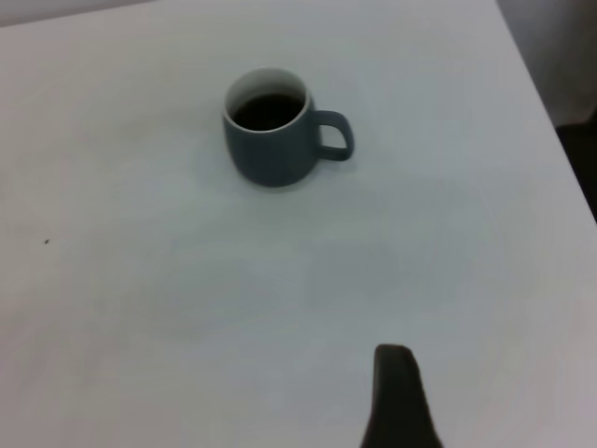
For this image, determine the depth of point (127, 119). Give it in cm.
62.8 centimeters

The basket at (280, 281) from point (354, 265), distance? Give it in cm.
I can't spot any basket.

